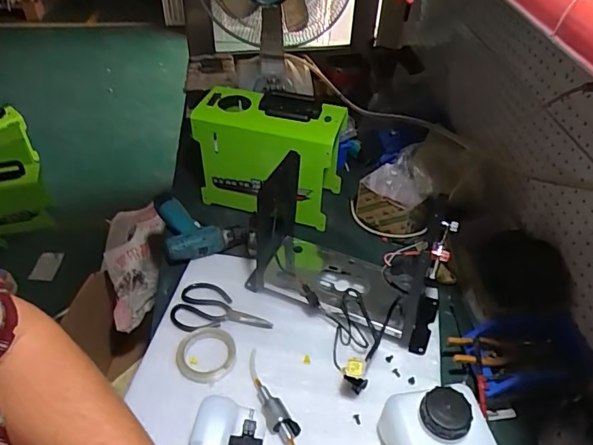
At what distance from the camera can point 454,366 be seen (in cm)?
84.3

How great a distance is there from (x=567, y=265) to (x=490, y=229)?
0.589 ft

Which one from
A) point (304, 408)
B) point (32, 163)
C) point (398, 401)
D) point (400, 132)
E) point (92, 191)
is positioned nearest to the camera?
point (398, 401)

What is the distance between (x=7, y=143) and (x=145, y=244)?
100.1 cm

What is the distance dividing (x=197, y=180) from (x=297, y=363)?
495 millimetres

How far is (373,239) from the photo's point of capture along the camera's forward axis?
3.500ft

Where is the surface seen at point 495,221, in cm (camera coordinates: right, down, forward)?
(41.5, -0.2, 99.8)

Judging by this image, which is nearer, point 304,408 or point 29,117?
point 304,408

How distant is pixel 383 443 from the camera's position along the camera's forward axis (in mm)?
728

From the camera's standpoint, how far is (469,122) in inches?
55.04

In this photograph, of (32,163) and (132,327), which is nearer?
(132,327)

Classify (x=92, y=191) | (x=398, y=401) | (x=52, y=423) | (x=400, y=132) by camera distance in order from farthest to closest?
1. (x=92, y=191)
2. (x=400, y=132)
3. (x=398, y=401)
4. (x=52, y=423)

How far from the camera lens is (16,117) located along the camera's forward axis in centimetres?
199.3

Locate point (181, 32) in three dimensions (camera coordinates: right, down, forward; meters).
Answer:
(-0.642, -1.064, 2.676)

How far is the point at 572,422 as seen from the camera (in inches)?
28.55

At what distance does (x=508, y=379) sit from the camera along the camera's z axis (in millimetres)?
765

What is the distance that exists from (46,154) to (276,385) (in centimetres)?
194.0

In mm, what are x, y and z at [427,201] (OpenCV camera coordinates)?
(282, -45, 1028)

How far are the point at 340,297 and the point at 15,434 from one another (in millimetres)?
602

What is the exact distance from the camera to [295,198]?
103.7cm

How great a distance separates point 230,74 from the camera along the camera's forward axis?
1.341 m

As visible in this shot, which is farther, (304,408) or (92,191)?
(92,191)

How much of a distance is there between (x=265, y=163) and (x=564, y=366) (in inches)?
25.29
